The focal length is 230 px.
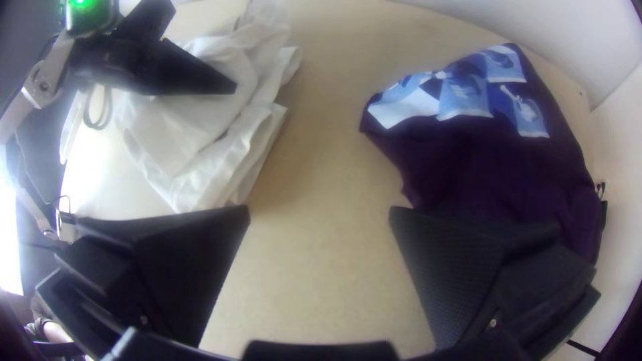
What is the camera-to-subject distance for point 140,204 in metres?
0.262

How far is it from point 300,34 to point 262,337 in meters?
0.375

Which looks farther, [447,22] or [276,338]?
[447,22]

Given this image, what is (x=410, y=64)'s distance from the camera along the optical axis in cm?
23.6

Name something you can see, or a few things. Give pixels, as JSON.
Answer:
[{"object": "white t-shirt", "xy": [193, 127]}]

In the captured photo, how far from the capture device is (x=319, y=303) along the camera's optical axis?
0.184m

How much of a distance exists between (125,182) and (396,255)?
16.43 inches

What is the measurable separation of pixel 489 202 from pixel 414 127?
3.22 inches

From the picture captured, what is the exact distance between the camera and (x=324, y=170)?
0.222m

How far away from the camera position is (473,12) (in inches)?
12.15

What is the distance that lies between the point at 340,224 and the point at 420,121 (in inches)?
4.54

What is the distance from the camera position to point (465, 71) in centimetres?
16.2

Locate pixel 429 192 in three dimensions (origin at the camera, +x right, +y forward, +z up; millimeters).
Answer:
(75, 146, -27)

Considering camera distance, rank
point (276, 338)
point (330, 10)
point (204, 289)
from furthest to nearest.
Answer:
point (330, 10), point (276, 338), point (204, 289)

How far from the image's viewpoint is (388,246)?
189 mm

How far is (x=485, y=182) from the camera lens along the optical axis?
13.5cm

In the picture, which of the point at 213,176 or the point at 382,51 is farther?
the point at 382,51

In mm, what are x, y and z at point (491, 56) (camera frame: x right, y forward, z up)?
(173, 170, 98)
